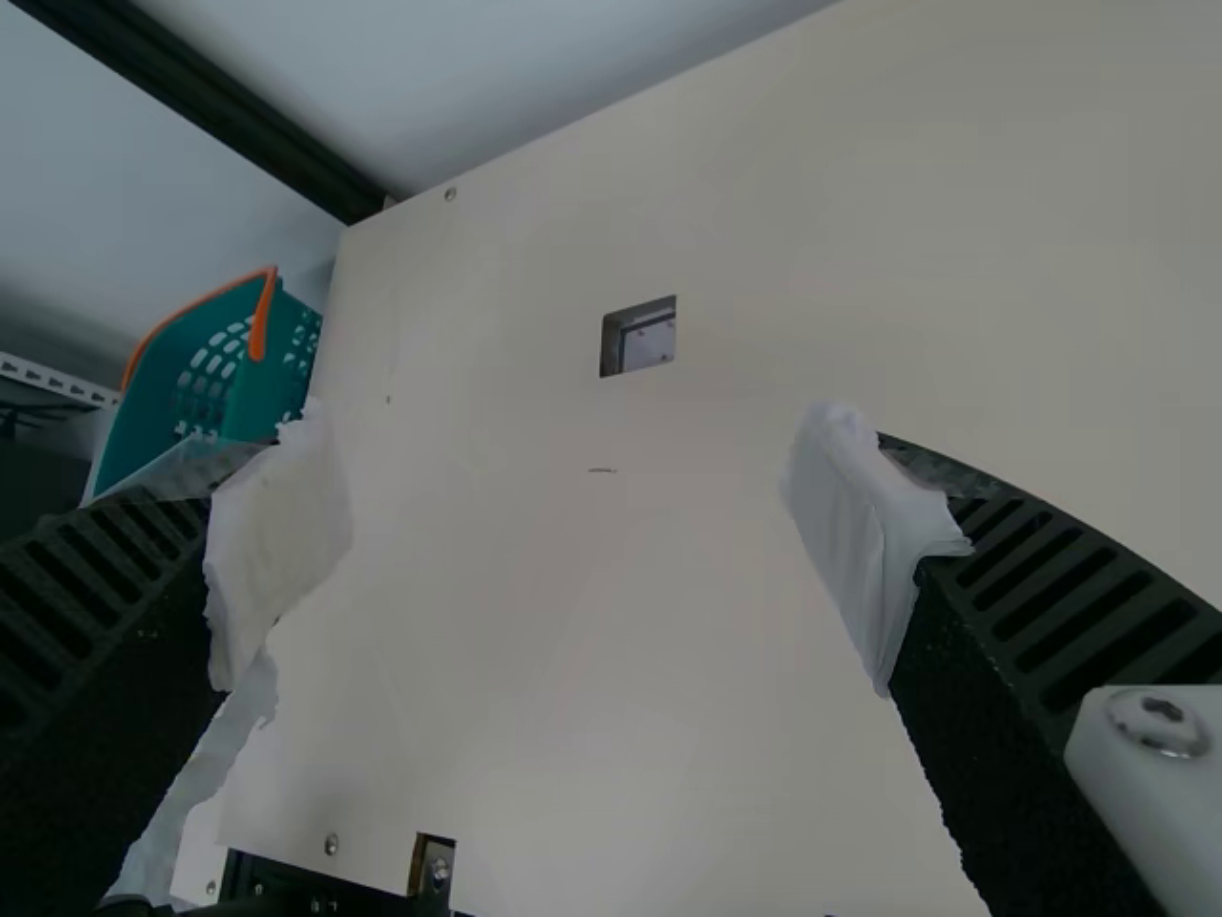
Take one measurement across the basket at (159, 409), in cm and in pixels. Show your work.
Physical size ≈ 26.4 cm
Edge pixels: (109, 428), (319, 330)
Size in pixels = √((319 - 109)² + (428 - 330)²) = 232 px
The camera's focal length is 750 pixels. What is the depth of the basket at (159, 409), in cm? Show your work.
Distance = focal length · physical size / size in pixels = 750 · 26.4 / 232 = 85.3 cm
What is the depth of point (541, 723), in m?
0.485
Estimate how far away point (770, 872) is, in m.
0.380
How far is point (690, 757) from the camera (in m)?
0.422
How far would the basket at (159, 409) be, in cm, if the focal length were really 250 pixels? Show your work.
Distance = focal length · physical size / size in pixels = 250 · 26.4 / 232 = 28.4 cm
